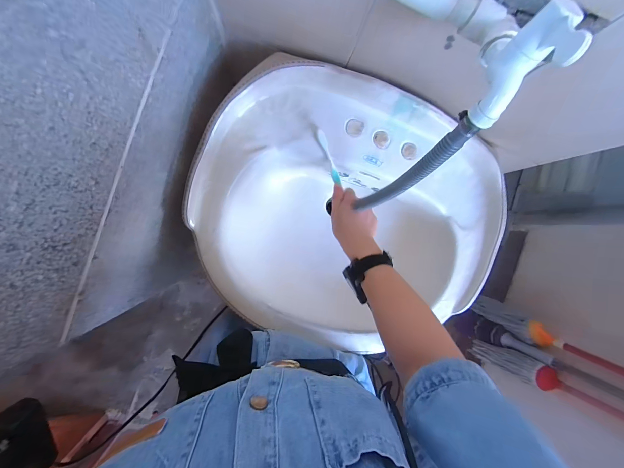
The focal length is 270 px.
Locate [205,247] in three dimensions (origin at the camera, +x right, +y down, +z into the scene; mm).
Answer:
(-180, 22, 453)

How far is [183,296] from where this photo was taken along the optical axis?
1.203m

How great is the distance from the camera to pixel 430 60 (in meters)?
0.344

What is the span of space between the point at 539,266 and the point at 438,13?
1242 mm

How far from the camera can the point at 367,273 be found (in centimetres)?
39.4

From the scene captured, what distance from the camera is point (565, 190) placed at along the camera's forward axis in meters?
1.086

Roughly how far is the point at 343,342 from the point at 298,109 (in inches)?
16.53

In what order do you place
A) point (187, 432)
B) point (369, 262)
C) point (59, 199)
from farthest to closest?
point (369, 262) → point (59, 199) → point (187, 432)

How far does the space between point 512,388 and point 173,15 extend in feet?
4.604

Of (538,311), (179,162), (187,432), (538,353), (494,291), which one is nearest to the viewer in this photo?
(187,432)

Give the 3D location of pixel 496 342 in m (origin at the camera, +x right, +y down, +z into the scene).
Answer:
(0.743, 0.436, 1.081)

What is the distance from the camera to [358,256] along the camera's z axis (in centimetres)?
41.0

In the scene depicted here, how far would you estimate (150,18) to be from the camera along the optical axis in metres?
0.278

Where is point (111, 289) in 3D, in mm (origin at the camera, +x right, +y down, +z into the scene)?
(-279, 77, 373)

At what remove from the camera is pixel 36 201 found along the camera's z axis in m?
0.221

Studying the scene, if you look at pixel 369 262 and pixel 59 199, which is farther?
pixel 369 262

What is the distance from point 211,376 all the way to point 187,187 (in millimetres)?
280

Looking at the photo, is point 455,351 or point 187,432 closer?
point 187,432

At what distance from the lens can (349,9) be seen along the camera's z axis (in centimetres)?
32.5

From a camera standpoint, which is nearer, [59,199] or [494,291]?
[59,199]

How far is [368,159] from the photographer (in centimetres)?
46.5

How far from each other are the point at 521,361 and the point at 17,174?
4.278 ft

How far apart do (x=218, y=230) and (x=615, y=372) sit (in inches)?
44.16
